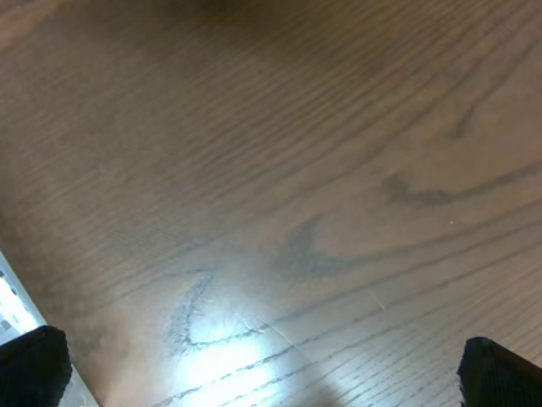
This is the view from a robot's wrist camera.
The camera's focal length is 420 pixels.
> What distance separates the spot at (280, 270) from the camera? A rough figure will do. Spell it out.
eleven inches
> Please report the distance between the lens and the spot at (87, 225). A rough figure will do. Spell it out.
ten inches
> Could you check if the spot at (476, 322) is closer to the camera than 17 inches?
yep
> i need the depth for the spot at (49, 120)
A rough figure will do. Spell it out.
ten inches
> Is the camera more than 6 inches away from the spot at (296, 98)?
yep
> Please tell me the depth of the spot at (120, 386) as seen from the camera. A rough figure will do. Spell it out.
eleven inches
